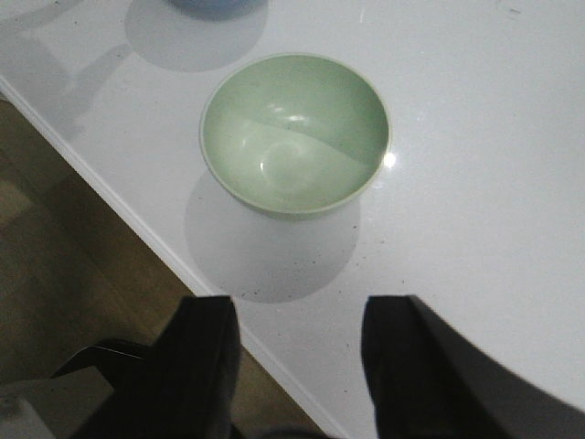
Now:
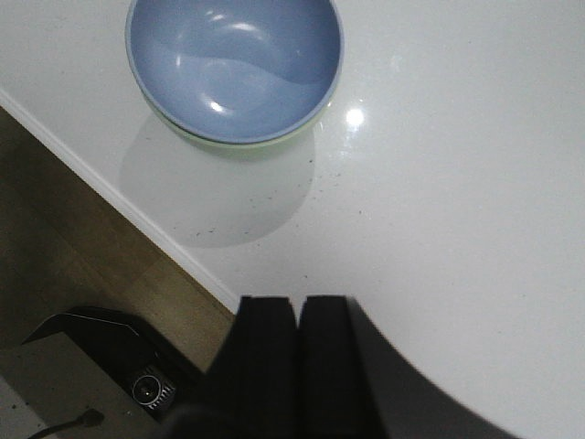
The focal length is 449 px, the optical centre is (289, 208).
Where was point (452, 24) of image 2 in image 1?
[496, 98]
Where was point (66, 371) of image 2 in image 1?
[95, 407]
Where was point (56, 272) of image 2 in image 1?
[90, 303]
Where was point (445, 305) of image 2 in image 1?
hidden
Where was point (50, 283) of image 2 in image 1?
[84, 314]
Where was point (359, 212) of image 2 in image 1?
[401, 281]
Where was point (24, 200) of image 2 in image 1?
[66, 231]
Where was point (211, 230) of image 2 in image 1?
[256, 292]
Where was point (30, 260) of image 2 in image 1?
[67, 289]
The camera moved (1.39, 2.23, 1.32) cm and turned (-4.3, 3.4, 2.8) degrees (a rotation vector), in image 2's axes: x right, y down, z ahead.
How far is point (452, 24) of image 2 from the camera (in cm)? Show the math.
Match in image 1: (496, 98)
Lens distortion: small
Corrected for the turn = (496, 98) rotated by (4.3, -3.4, -2.8) degrees = (462, 55)
Disparity in y = 55 − 24 = 31 px
Pixels from centre = 55 − 208 = -153 px
Depth = (focal length × move down − pixels from centre × move ahead) ÷ disparity = (449 × 2.23 − (-153) × 1.32) ÷ 31 = (1001.27 − (-201.96)) ÷ 31 = 1203.23 ÷ 31 = 38.8 cm
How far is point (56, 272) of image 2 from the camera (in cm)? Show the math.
Match in image 1: (90, 303)
Lens distortion: small
Corrected for the turn = (90, 303) rotated by (4.3, -3.4, -2.8) degrees = (64, 281)
Disparity in y = 281 − 272 = 9 px, too small to triangulate
Estimated depth ≈ 106.0 cm
